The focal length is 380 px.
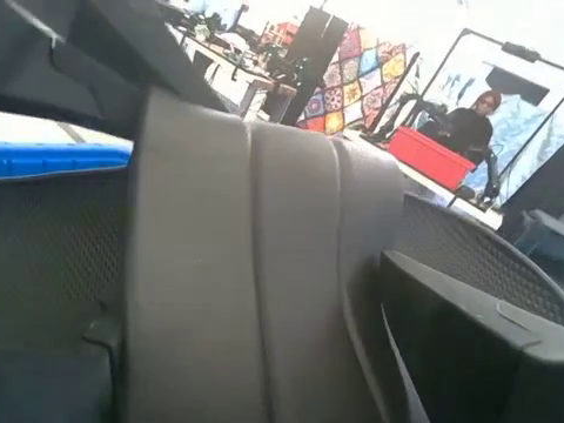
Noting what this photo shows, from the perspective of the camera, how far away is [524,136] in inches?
115.44

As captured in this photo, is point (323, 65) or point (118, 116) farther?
point (323, 65)

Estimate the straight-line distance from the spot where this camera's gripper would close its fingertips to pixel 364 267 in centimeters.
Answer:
2.3

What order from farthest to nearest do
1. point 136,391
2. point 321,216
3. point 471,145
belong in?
point 471,145 > point 321,216 > point 136,391

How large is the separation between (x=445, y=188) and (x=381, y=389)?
9.085ft

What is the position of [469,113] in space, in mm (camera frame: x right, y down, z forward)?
(1417, -748, 3013)

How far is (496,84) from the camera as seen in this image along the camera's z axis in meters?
3.00

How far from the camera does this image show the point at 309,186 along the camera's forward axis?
0.327 ft

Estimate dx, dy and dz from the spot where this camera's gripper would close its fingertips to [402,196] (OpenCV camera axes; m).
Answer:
(0.034, -0.023, 0.003)

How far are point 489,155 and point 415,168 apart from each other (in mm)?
676

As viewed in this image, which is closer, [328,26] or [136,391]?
[136,391]

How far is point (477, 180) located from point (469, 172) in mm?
179

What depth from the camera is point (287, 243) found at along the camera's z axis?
0.09 meters

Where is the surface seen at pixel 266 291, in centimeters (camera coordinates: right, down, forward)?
(-0.4, 1.8, 8.7)

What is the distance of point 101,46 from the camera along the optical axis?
0.09 metres

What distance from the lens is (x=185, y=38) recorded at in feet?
10.91

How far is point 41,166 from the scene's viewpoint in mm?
351

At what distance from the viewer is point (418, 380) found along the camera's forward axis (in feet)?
0.29

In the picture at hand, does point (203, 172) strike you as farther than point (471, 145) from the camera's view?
No

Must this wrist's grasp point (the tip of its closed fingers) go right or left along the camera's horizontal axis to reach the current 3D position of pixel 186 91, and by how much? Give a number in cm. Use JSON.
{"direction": "left", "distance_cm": 2.7}

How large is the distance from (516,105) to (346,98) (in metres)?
1.30

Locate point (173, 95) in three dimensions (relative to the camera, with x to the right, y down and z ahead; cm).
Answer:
(-2.9, -3.1, 10.0)

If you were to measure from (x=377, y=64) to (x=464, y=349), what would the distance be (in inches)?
142.15

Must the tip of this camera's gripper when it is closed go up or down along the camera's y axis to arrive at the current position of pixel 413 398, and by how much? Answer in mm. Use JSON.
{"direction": "down", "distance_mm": 25}

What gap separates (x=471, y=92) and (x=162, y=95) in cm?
342.7

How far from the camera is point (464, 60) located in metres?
3.07

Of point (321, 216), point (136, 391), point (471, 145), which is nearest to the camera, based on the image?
point (136, 391)
